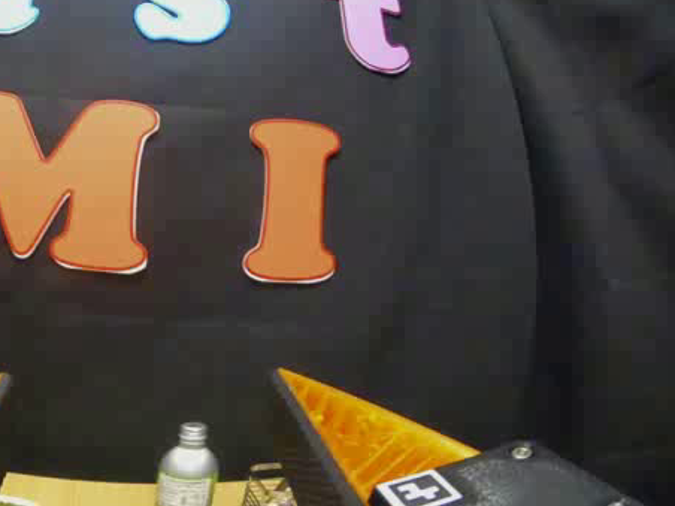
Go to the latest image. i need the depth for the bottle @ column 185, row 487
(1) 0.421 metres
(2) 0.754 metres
(1)
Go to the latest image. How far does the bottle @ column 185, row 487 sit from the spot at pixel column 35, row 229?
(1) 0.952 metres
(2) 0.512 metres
(2)
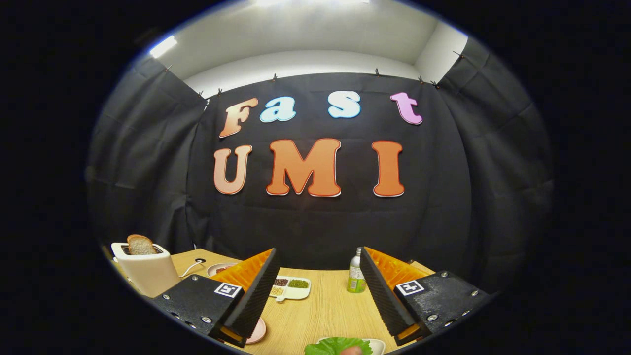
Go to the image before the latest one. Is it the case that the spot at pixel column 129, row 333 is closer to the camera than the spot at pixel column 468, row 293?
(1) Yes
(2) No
(1)
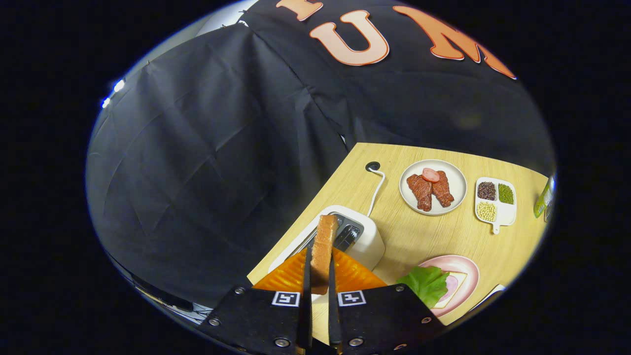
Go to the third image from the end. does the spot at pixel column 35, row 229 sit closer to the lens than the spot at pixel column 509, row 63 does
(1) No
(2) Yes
(2)
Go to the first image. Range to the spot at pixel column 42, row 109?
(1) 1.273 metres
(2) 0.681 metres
(2)
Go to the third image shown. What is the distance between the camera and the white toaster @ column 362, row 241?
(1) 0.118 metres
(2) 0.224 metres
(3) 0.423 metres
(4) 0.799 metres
(2)
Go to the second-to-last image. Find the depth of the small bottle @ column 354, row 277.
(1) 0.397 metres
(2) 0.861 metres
(1)
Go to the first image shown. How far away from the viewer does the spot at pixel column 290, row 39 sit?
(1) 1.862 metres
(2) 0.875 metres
(2)
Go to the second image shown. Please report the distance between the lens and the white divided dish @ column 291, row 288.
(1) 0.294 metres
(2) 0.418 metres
(2)
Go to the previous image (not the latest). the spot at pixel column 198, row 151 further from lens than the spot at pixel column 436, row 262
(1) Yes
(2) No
(1)
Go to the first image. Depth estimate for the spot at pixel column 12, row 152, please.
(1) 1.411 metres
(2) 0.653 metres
(2)
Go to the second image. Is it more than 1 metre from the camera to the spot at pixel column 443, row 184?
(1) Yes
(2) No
(2)
